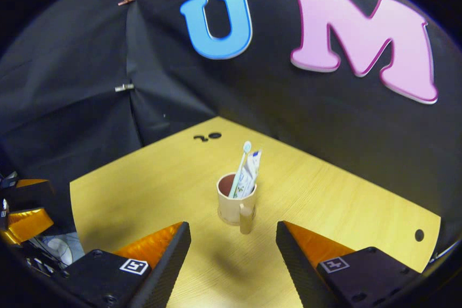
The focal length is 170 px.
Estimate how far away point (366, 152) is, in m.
0.372
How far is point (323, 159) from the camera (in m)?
0.512
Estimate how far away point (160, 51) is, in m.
0.670
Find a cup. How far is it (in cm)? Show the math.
Pixel: (229, 204)
Edge pixels: (218, 198), (256, 198)
Span in pixels = 256 - 218 = 38 px
Physical span ≈ 6.8 cm
Distance from the camera = focal length * physical span / span in pixels = 170 * 6.8 / 38 = 30.4 cm
